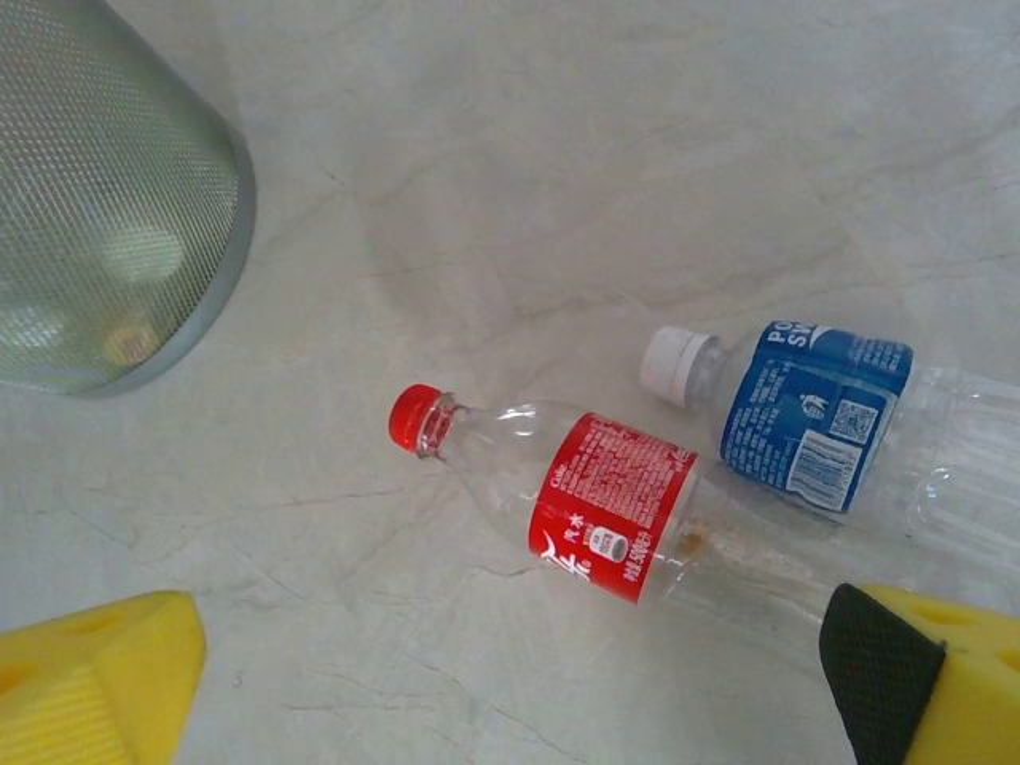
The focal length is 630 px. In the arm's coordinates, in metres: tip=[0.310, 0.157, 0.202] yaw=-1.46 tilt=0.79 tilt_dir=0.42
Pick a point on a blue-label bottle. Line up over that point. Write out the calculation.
Blue-label bottle: pixel (813, 418)
Spot straight below the gripper: (625, 588)
Gap right in the picture: about 0.066 m
Gap up in the picture: about 0.054 m
Picture right, in the arm's axes = (cos(yaw), sin(yaw)) = (cos(-1.46), sin(-1.46)) = (0.111, -0.994)
Picture up, in the arm's axes = (-sin(yaw), cos(yaw)) = (0.994, 0.111)
Move = gap right * picture right + gap up * picture up = 0.066 * (0.111, -0.994) + 0.054 * (0.994, 0.111) = (0.061, -0.060) m
New position = tip + move = (0.310, 0.157) + (0.061, -0.060) = (0.371, 0.097) m
Length of the move = sqrt(0.061^2 + (-0.060)^2) = 0.086 m
Lined up before the move (within 0.02 m)? 0.086 >= 0.02, so no
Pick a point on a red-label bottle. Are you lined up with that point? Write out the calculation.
Red-label bottle: pixel (614, 507)
Spot straight below the gripper: (625, 588)
Gap right in the picture: about -0.001 m
Gap up in the picture: about 0.027 m
Picture right, in the arm's axes = (cos(yaw), sin(yaw)) = (cos(-1.46), sin(-1.46)) = (0.111, -0.994)
Picture up, in the arm's axes = (-sin(yaw), cos(yaw)) = (0.994, 0.111)
Move = gap right * picture right + gap up * picture up = -0.001 * (0.111, -0.994) + 0.027 * (0.994, 0.111) = (0.027, 0.004) m
New position = tip + move = (0.310, 0.157) + (0.027, 0.004) = (0.337, 0.161) m
Length of the move = sqrt(0.027^2 + 0.004^2) = 0.027 m
Lined up (within 0.02 m)? 0.027 >= 0.02, so no
